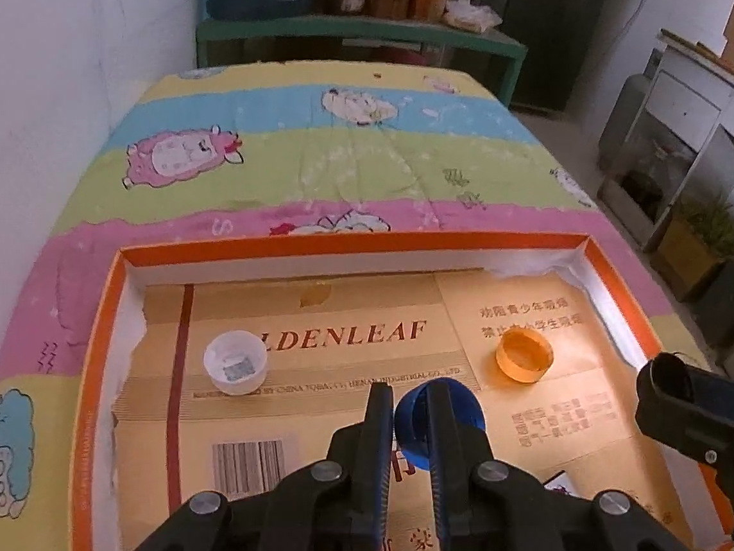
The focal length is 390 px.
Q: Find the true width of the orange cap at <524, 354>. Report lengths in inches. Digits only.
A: 1.2
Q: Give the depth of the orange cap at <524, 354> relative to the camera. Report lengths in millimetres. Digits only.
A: 208
